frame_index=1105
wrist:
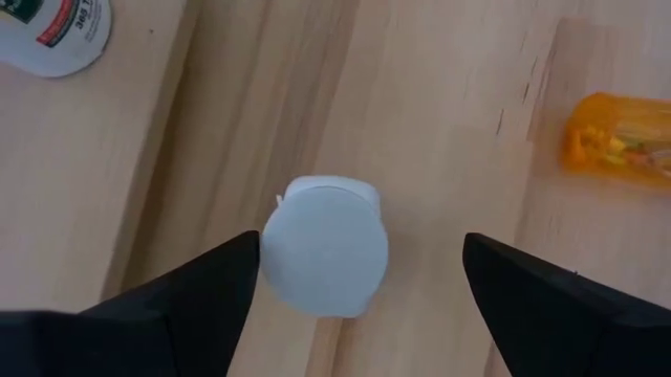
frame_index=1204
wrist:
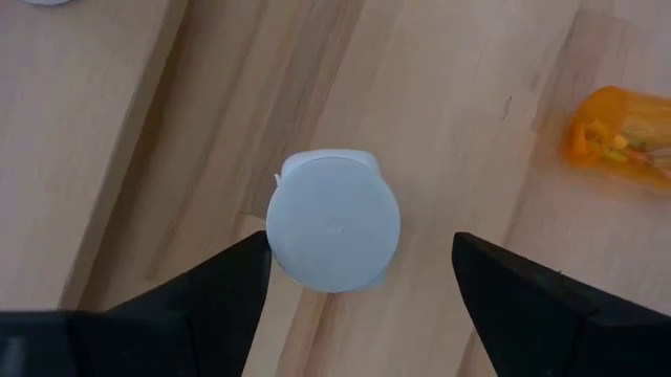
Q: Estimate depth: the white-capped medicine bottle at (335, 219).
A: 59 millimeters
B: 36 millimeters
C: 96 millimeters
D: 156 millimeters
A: C: 96 millimeters
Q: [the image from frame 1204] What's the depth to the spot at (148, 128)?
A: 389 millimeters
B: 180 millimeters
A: B: 180 millimeters
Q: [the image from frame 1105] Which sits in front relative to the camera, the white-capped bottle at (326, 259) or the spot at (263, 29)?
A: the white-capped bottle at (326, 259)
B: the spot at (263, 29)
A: A: the white-capped bottle at (326, 259)
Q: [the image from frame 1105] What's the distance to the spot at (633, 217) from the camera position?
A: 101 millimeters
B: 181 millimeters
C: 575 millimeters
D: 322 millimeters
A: B: 181 millimeters
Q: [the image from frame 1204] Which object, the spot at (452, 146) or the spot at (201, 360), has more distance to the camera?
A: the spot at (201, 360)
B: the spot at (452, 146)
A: B: the spot at (452, 146)
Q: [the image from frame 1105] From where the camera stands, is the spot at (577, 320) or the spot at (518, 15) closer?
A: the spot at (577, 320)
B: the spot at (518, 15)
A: A: the spot at (577, 320)
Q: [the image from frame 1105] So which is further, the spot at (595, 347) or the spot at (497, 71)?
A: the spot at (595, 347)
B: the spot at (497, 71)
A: B: the spot at (497, 71)
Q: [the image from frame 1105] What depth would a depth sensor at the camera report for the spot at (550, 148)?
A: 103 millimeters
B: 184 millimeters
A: B: 184 millimeters
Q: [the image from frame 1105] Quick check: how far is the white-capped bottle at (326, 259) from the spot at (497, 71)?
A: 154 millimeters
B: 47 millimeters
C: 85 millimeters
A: A: 154 millimeters
